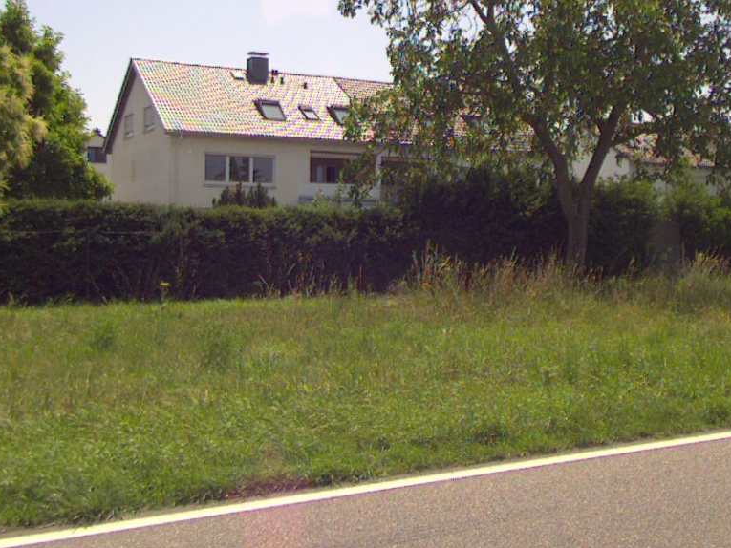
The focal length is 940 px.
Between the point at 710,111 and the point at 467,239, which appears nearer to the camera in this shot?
the point at 710,111

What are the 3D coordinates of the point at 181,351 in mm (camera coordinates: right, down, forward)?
(-1806, 725, 9142)

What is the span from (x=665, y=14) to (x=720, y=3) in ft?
4.79

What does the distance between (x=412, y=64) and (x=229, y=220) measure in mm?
6292

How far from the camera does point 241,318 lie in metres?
11.0

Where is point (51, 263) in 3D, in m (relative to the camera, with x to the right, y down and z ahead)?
(-5.64, -0.18, 16.60)

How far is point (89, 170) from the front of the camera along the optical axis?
891 inches

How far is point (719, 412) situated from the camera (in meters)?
7.51

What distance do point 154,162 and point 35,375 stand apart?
41754mm

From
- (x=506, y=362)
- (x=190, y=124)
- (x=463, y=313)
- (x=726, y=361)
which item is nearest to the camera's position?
(x=506, y=362)

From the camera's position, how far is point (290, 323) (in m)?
10.9

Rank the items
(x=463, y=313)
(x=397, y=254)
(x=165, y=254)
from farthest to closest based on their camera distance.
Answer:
(x=397, y=254)
(x=165, y=254)
(x=463, y=313)

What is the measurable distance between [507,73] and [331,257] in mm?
5149

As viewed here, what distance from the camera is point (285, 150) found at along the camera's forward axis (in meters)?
49.5

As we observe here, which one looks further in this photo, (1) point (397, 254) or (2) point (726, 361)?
(1) point (397, 254)

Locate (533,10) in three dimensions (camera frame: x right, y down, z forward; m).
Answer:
(3.24, -4.92, 18.12)

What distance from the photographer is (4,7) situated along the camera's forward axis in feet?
71.4

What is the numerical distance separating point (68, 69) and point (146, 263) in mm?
8271

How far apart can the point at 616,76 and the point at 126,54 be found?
123ft

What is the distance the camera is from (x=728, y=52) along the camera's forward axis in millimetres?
20673

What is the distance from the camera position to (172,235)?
1787 cm

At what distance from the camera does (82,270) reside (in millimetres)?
17046

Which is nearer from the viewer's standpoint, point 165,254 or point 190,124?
point 165,254
